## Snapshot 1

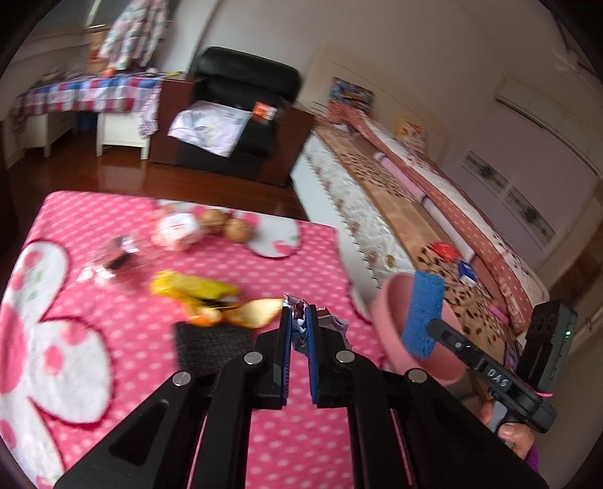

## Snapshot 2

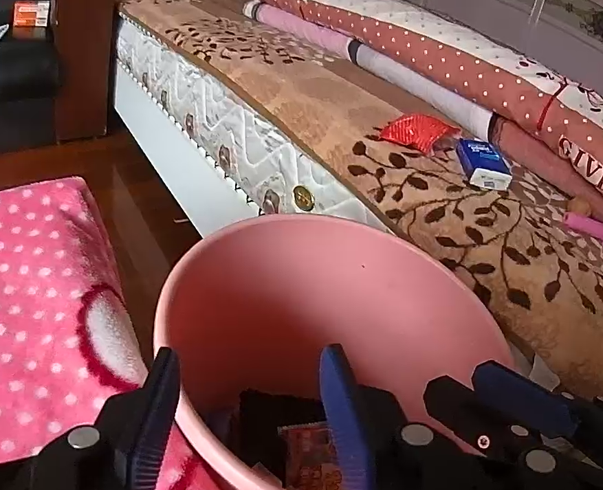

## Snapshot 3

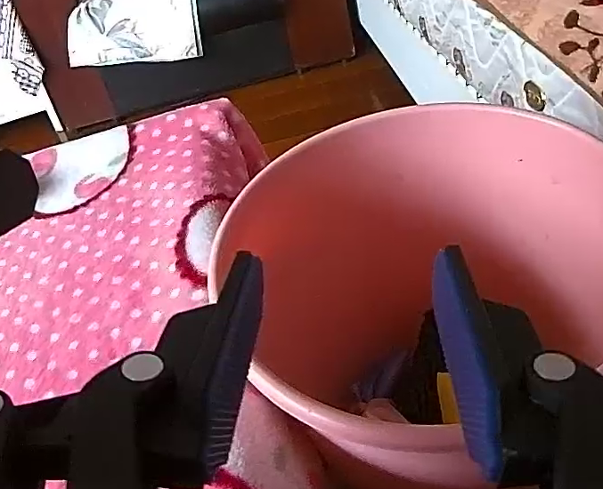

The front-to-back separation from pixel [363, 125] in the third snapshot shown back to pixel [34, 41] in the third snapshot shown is 101 cm.
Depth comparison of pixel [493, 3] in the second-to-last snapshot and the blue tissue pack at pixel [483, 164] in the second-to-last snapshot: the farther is pixel [493, 3] in the second-to-last snapshot.
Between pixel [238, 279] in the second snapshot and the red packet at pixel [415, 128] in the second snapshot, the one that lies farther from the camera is the red packet at pixel [415, 128] in the second snapshot.
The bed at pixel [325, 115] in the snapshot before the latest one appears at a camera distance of 56 cm.
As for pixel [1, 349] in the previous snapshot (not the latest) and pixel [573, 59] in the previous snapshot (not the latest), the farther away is pixel [573, 59] in the previous snapshot (not the latest).
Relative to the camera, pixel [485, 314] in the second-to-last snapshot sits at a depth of 28 cm.
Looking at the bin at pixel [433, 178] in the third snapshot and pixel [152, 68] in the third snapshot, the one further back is pixel [152, 68] in the third snapshot.
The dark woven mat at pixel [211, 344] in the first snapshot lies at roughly 20 cm from the camera.
